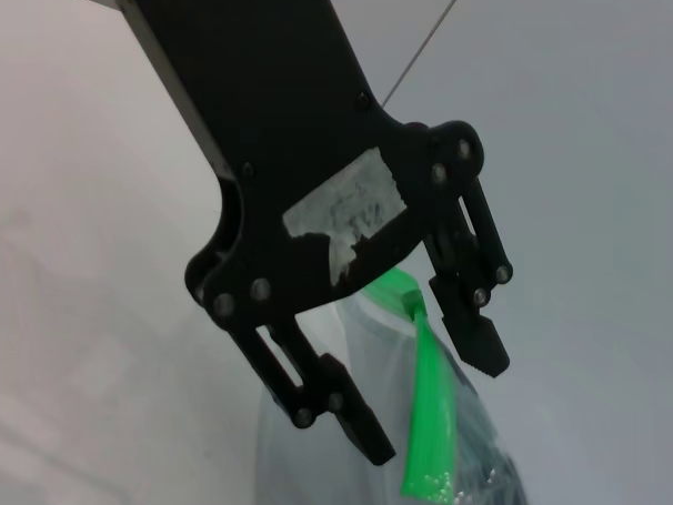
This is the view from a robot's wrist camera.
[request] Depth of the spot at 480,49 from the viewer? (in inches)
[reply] 19.4 in
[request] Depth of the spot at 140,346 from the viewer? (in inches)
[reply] 13.5 in
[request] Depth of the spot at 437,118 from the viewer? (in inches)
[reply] 20.3 in
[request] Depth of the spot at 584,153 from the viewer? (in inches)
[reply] 17.0 in
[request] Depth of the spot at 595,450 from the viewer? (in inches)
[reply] 16.3 in
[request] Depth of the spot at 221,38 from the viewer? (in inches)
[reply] 5.0 in
